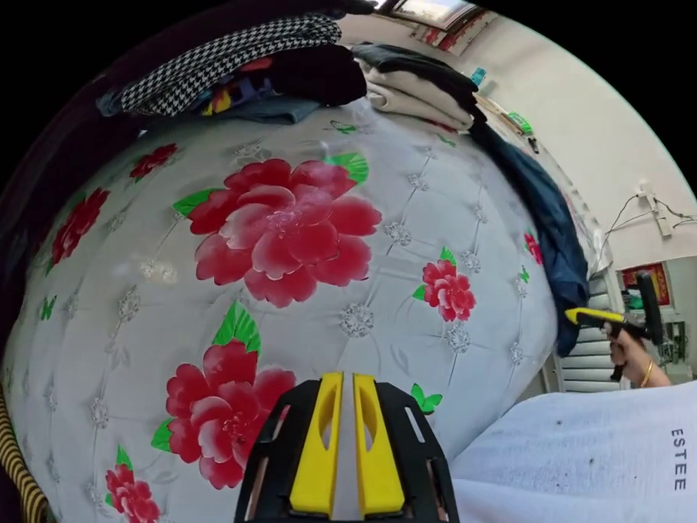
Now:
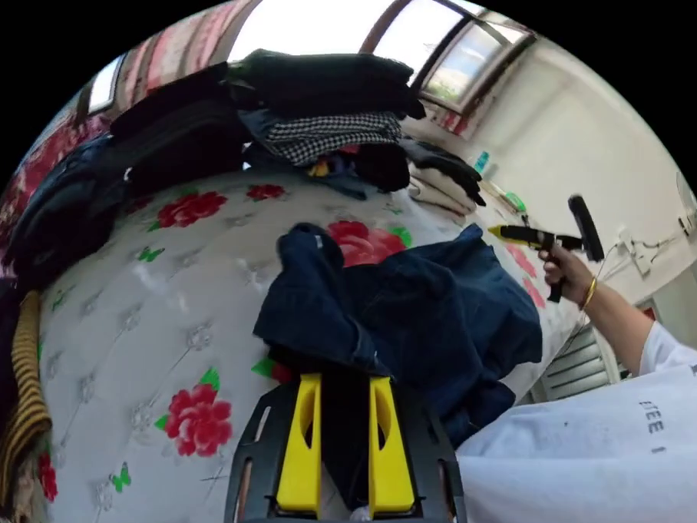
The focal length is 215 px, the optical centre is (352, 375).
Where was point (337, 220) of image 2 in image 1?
[242, 164]
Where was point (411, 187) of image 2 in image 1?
[373, 95]
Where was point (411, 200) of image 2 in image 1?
[374, 111]
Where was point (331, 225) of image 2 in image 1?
[232, 176]
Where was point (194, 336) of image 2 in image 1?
[99, 411]
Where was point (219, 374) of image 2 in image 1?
[131, 454]
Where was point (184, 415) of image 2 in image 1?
[125, 494]
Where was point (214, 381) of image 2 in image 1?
[131, 461]
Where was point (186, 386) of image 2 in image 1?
[114, 467]
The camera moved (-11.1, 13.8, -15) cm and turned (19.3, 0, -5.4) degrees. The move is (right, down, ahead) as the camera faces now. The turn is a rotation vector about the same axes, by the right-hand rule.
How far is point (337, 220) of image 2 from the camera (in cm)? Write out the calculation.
Same point in image 1: (242, 164)
Lens distortion: too large to triangulate
Depth ≈ 47.2 cm
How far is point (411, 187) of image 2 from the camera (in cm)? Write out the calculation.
Same point in image 1: (373, 95)
Lens distortion: too large to triangulate
Depth ≈ 62.7 cm
